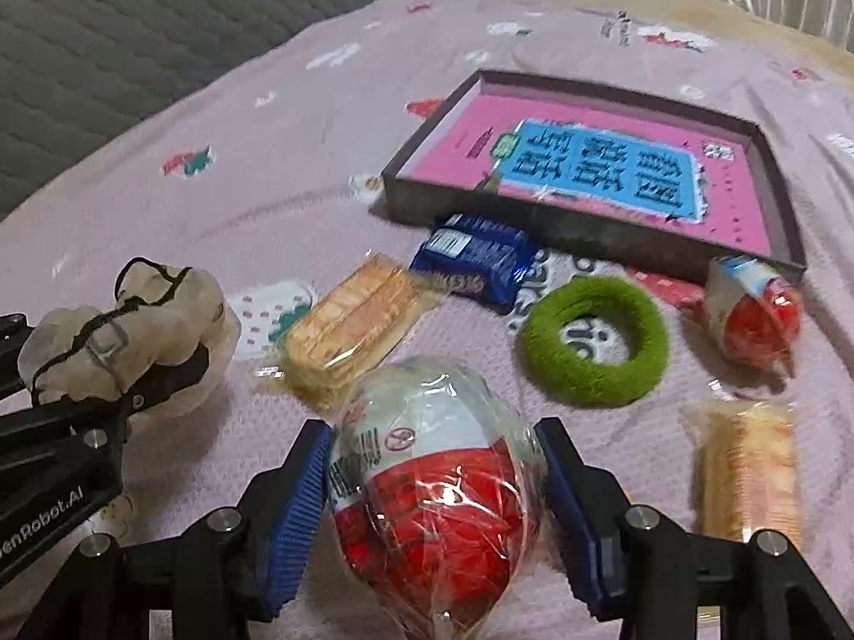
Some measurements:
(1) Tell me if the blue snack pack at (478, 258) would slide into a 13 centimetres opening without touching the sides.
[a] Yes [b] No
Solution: [a] Yes
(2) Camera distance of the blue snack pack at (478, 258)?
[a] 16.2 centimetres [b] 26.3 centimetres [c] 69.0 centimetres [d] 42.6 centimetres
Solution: [b] 26.3 centimetres
